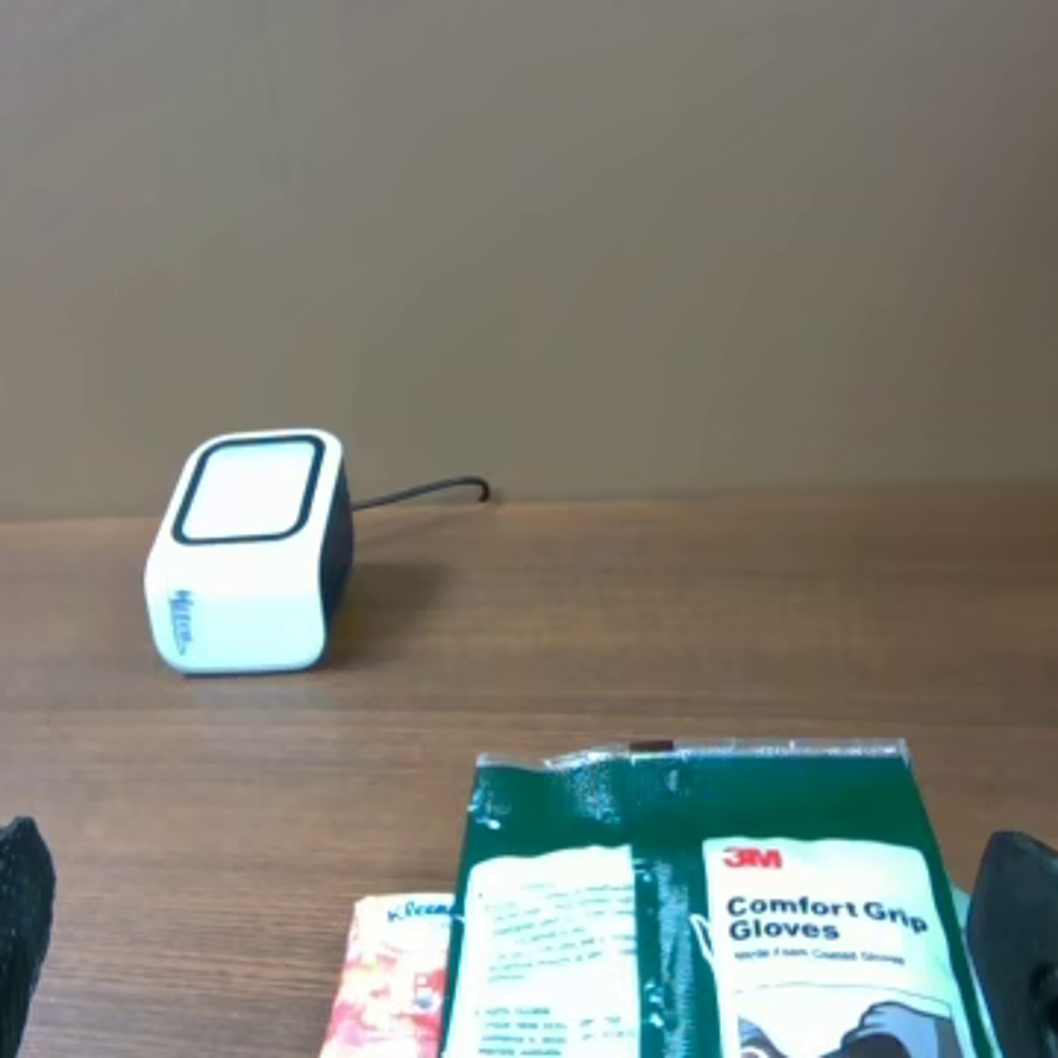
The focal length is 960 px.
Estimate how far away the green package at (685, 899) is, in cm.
25.8
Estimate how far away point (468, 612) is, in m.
0.510
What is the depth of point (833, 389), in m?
0.584
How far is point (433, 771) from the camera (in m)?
0.397
